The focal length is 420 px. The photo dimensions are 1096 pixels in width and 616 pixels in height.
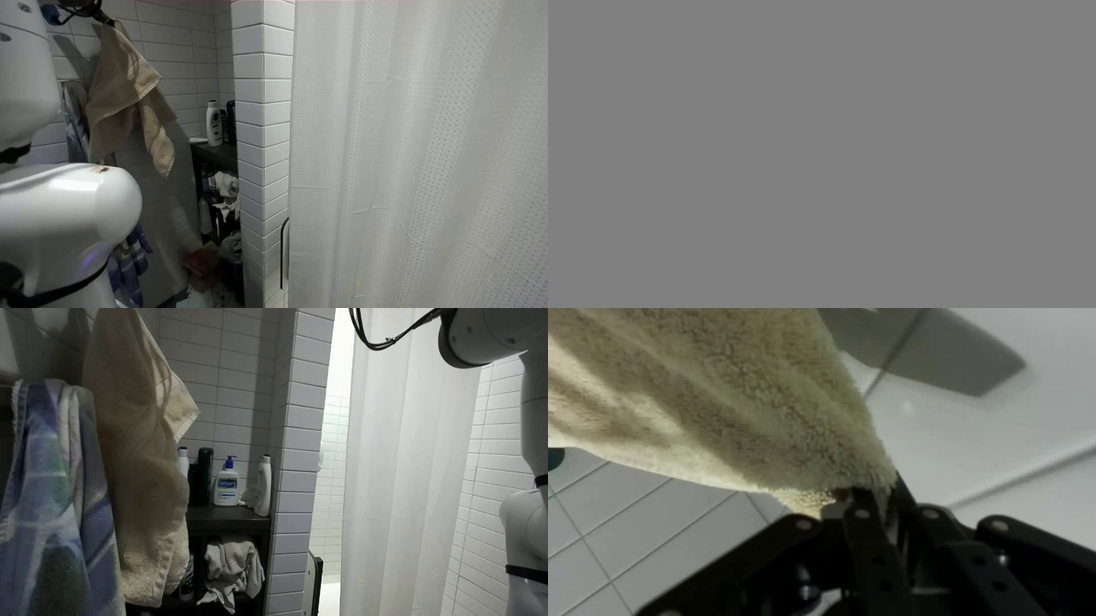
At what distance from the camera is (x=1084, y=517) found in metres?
0.173

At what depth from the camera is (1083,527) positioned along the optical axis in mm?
177

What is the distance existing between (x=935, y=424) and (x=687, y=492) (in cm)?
48.9

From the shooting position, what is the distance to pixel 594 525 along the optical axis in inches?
22.76

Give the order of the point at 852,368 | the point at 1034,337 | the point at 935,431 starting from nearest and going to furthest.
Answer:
the point at 1034,337 → the point at 935,431 → the point at 852,368

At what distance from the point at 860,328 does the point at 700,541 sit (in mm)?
481

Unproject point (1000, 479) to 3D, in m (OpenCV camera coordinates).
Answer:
(0.082, 0.008, 0.198)

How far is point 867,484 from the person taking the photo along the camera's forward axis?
0.149m

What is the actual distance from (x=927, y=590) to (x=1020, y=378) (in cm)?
9.4

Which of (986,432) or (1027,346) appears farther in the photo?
(986,432)

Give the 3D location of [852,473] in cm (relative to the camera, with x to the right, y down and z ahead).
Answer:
(1.1, 0.4, 14.7)

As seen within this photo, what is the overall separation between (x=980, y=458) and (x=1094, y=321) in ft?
0.281

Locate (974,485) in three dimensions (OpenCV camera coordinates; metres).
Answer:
(0.077, 0.012, 0.216)

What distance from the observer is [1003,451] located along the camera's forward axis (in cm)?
18.5

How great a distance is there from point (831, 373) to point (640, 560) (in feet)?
1.733

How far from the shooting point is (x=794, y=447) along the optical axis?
0.151 meters

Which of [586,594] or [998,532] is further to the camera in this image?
[586,594]

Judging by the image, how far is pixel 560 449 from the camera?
21.96 inches

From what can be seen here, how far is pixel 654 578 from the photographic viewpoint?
0.578m

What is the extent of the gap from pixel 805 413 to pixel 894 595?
78 mm

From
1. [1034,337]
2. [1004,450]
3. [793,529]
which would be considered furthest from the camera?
[1004,450]

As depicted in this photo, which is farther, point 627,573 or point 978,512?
point 627,573

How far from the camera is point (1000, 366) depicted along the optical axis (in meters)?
0.158
